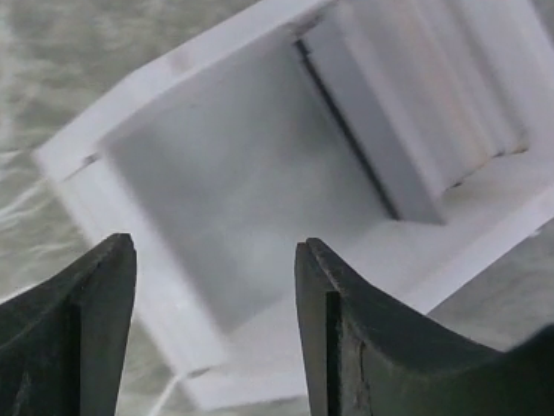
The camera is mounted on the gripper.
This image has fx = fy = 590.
Operator: distance camera the spot at pixel [28, 92]
Robot: Around 23.9 cm
Operator: Of the spot at pixel [63, 361] and the spot at pixel [260, 407], which one is farther from the camera?
Robot: The spot at pixel [260, 407]
Operator: Ranking the spot at pixel [208, 58] and the small white open-topped tray at [211, 167] by distance from the camera, which comes out farther?
Robot: The small white open-topped tray at [211, 167]
Operator: distance from camera to the spot at pixel [277, 312]?
Robot: Around 27.2 cm
Operator: what depth is the spot at pixel [131, 387] at
Robot: Around 25.6 cm
Operator: Find the depth of the spot at pixel [248, 192].
Robot: Around 26.6 cm
